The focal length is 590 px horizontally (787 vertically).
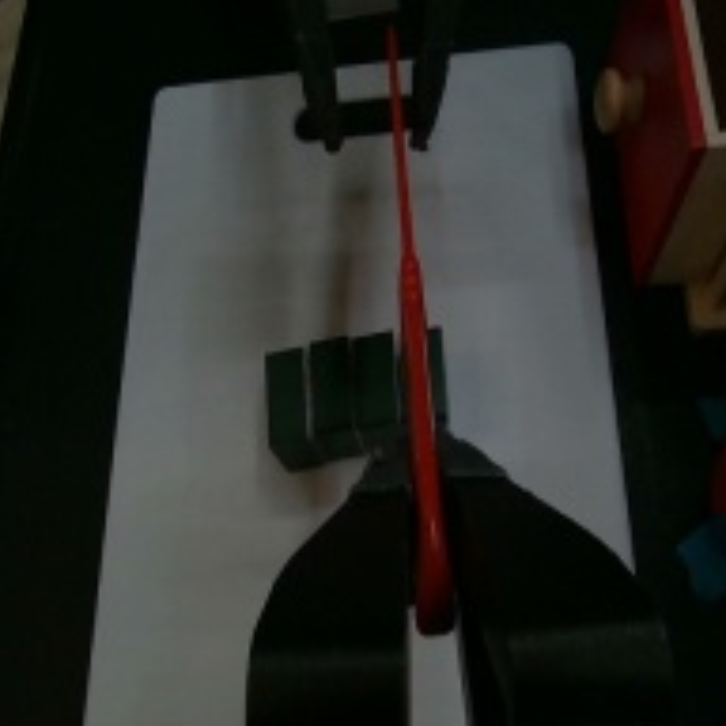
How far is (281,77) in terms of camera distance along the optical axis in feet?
1.273

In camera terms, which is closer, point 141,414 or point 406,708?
point 406,708

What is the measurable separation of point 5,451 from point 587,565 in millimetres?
345

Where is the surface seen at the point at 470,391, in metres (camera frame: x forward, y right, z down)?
(0.306, 0.056, 0.011)

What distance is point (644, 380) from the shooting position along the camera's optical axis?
0.296m

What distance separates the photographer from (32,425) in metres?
0.338

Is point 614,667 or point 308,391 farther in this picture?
point 308,391

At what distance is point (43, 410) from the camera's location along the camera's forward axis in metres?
0.340

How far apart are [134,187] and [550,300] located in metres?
0.258

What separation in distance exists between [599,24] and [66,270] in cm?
34.7

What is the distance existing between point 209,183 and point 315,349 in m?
0.139

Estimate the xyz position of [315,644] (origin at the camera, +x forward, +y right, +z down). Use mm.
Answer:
(71, -6, 26)

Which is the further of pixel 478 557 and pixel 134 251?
pixel 134 251

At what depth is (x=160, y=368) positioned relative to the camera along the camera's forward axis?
1.101ft

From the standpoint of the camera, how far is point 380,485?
10.6 cm

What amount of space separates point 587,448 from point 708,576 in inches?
2.75

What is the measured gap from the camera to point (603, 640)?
69 mm

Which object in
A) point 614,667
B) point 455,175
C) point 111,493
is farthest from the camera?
point 455,175

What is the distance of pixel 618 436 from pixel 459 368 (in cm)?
8.4

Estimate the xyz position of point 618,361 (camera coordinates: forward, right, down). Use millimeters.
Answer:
(302, 133, -1)

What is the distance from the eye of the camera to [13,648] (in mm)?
300

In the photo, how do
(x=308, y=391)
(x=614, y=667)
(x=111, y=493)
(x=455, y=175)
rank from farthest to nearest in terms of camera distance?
(x=455, y=175) > (x=111, y=493) > (x=308, y=391) > (x=614, y=667)

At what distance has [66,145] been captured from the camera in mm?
399
